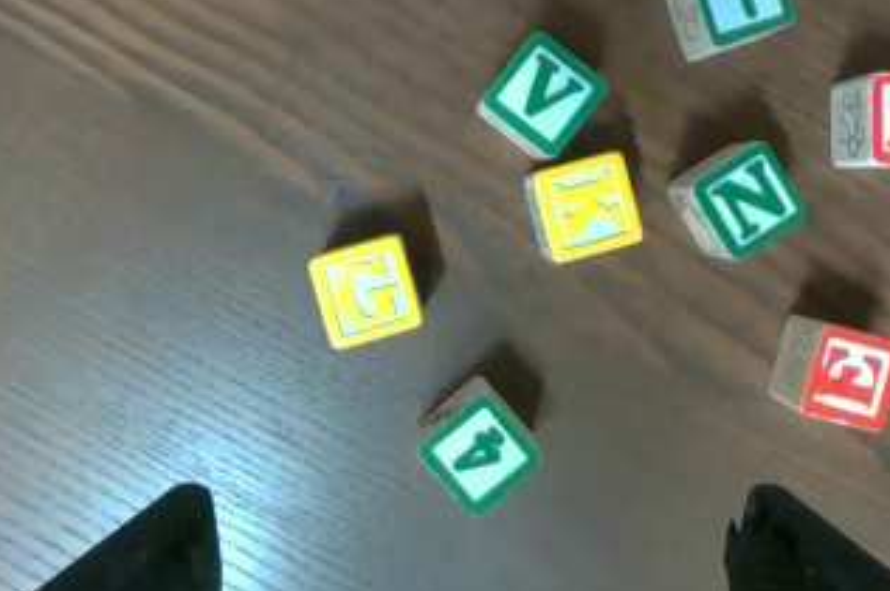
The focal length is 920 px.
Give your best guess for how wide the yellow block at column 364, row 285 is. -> 1.2 inches
